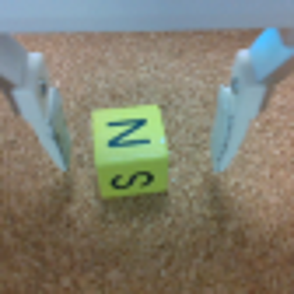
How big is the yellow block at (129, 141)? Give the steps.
Actual size ~ 4.3 cm
Opposite edges: (126, 111), (135, 194)
Size in the image = sqrt((135 - 126)**2 + (194 - 111)**2) = 83 px
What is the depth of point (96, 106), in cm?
23.2
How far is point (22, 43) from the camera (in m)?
0.26
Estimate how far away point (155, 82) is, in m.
0.24
